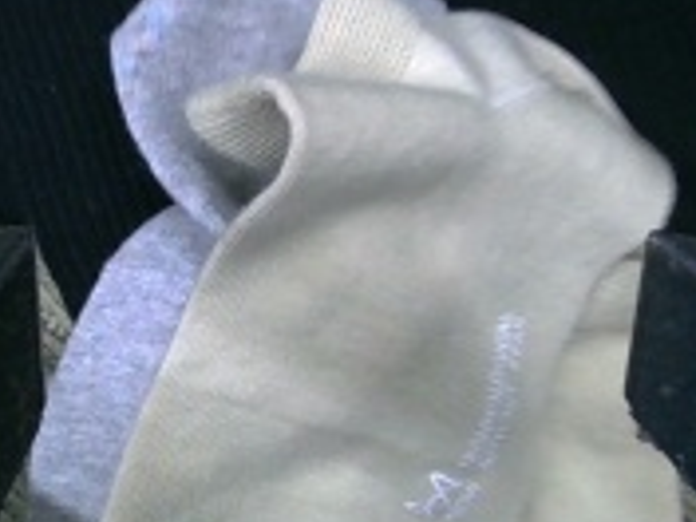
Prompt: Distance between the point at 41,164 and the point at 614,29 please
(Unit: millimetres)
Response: 125 millimetres

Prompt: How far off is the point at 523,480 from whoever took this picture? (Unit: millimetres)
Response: 170 millimetres

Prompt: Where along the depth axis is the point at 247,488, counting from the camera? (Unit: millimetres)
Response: 167 millimetres

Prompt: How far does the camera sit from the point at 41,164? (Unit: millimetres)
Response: 183 millimetres

